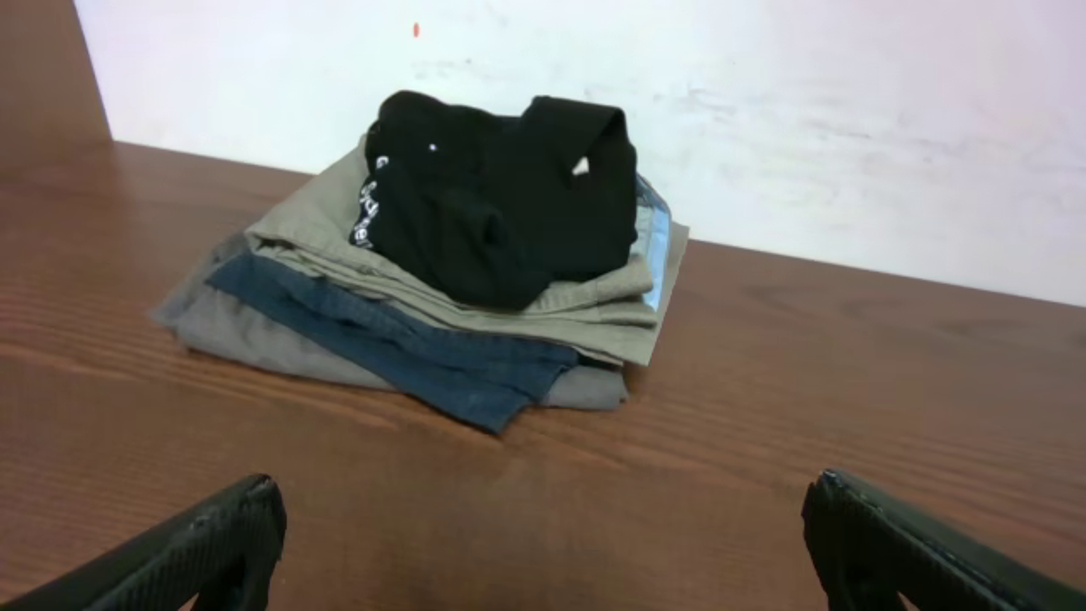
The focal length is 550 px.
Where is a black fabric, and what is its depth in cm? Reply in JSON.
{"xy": [484, 218], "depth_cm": 33.7}
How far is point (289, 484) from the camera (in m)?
0.277
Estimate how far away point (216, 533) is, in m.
0.076
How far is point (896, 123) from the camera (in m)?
0.522
